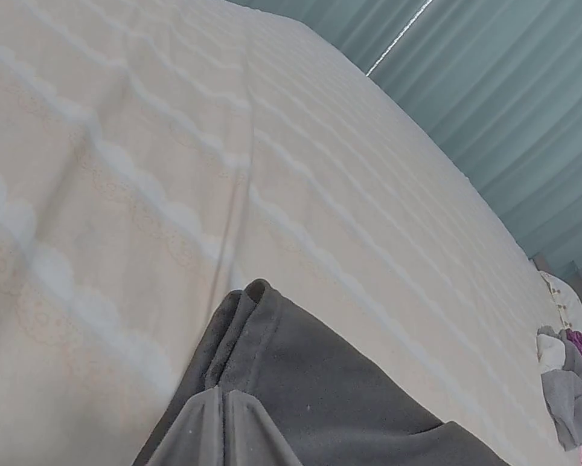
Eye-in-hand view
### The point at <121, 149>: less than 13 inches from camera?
yes

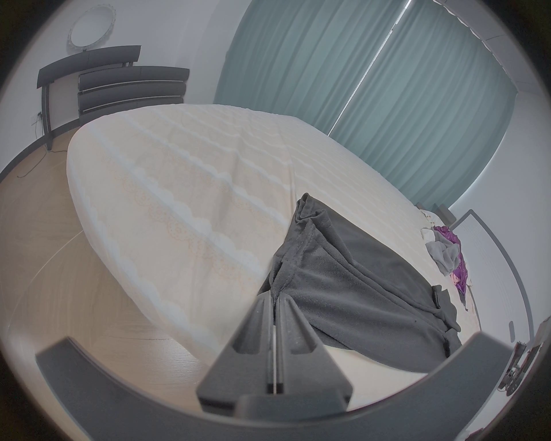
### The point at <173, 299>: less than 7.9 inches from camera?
yes

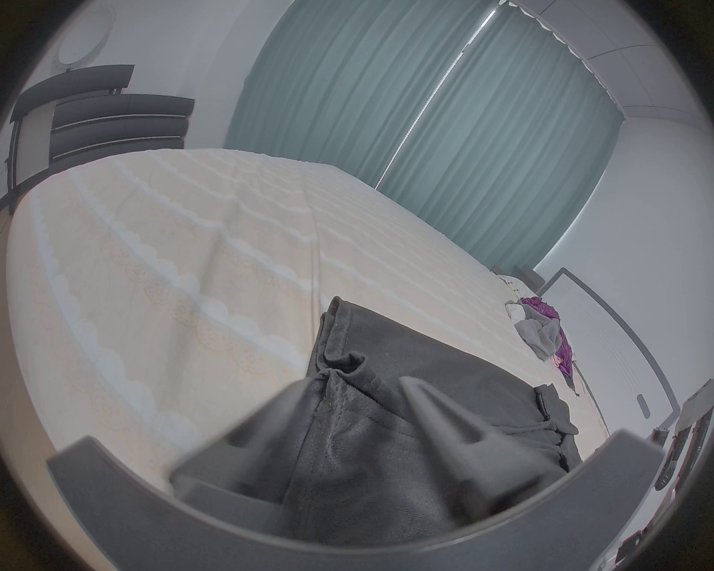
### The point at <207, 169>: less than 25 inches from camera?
yes

